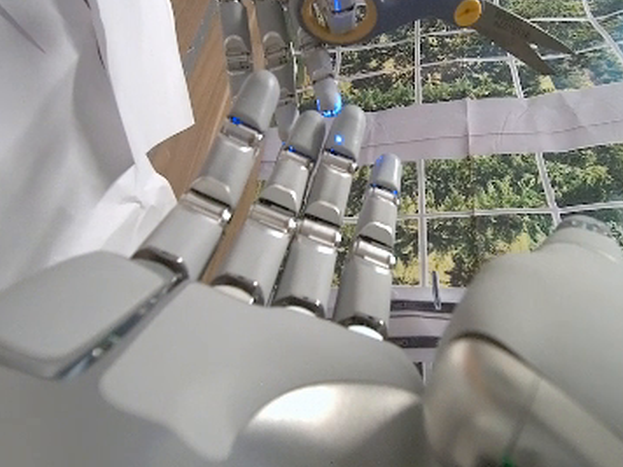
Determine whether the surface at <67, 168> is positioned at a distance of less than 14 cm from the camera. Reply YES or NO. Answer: NO
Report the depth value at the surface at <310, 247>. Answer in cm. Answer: roughly 12.5 cm
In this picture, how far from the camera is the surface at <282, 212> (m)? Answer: roughly 0.127 m
